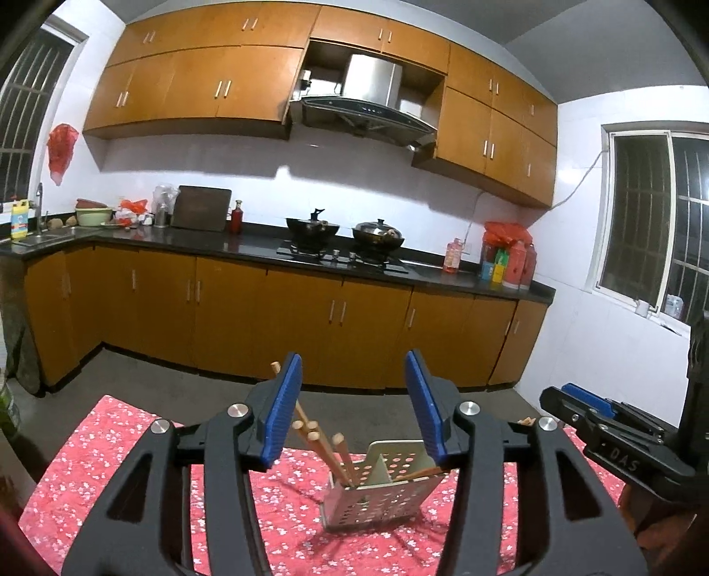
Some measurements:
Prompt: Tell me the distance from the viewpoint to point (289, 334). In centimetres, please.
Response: 139.4

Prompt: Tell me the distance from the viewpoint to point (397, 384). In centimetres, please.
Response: 161.1

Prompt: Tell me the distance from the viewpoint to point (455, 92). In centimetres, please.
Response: 136.0

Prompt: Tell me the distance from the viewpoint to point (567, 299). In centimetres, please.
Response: 151.6

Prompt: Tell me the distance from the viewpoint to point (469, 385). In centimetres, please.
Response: 172.6

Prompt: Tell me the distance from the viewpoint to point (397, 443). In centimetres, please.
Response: 29.5

